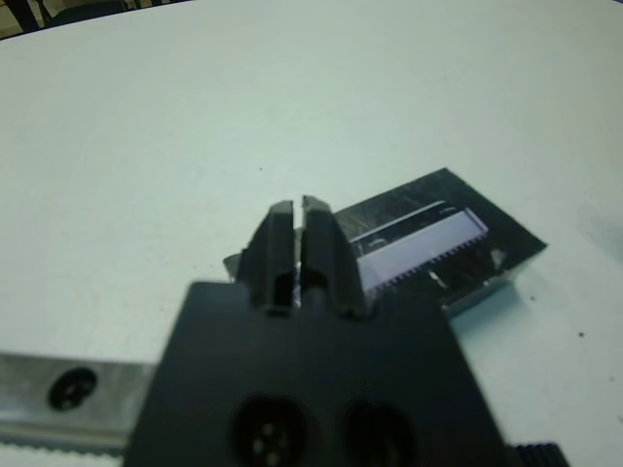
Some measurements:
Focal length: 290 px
### Give me the depth of the spot at (191, 233).
approx. 13.4 cm

### Give me the depth of the spot at (98, 248).
approx. 12.9 cm

### Give me the depth of the spot at (528, 199).
approx. 14.1 cm

### Give me the depth of the spot at (312, 117).
approx. 18.5 cm

